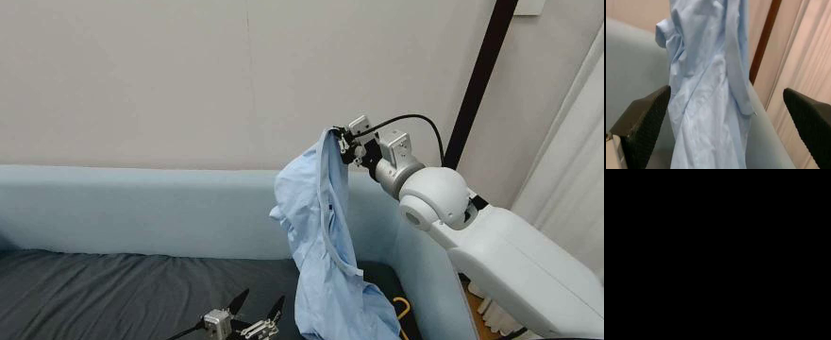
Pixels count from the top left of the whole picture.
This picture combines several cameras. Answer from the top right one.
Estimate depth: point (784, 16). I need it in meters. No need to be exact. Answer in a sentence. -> In this image, the depth of point (784, 16) is roughly 0.98 m.
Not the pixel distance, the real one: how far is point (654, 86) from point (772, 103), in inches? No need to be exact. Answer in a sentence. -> The distance separating point (654, 86) and point (772, 103) is roughly 34 in.
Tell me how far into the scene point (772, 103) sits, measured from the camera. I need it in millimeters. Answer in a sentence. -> Seen from the camera, point (772, 103) lies at a depth of 1111 mm.
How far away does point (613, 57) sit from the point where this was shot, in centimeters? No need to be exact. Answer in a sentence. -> The camera is separated from point (613, 57) by 50 cm.
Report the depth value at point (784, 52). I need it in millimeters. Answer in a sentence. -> Along the camera's viewing axis, point (784, 52) is 1086 mm out.
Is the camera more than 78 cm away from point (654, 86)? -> No.
